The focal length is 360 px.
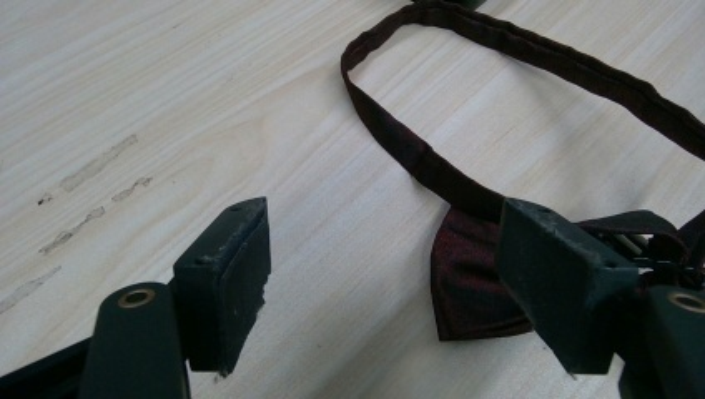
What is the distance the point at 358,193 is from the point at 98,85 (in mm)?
152

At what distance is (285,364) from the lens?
125 mm

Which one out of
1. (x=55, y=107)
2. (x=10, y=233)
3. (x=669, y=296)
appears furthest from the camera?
(x=55, y=107)

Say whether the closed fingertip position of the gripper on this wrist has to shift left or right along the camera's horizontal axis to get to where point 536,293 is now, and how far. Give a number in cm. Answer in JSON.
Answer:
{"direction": "right", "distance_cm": 3.2}

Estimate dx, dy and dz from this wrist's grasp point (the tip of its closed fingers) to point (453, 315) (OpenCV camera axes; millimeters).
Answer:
(26, 33, 13)

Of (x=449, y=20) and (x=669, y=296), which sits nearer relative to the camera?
(x=669, y=296)

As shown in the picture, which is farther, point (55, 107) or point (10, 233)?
point (55, 107)

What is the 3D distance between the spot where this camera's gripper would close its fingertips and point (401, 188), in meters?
0.043

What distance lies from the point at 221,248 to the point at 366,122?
0.112 m

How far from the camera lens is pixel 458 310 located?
0.127 m

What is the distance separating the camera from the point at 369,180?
0.512 ft

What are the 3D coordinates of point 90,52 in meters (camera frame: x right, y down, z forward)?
(-0.147, -0.083, 0.201)

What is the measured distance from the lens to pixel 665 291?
0.206 feet

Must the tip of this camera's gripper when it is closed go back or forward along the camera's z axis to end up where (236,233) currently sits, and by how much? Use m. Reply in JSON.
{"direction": "back", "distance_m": 0.034}

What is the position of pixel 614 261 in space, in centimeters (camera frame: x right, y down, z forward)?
(4.9, 1.2, 6.7)

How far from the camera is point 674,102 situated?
168 millimetres

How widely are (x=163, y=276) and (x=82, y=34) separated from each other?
0.166m

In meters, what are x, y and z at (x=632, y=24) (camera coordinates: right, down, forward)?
(0.150, -0.094, 0.192)

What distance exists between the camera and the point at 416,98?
0.575 feet

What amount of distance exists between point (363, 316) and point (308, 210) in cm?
4.8

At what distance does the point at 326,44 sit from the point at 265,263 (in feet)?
0.467

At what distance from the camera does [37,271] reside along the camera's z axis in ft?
0.473

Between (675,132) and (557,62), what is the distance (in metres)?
0.059

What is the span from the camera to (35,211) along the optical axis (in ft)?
0.514

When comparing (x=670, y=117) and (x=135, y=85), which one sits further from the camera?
(x=135, y=85)

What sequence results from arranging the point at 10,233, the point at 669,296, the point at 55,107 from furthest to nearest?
the point at 55,107 > the point at 10,233 > the point at 669,296

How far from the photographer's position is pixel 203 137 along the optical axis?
0.559ft
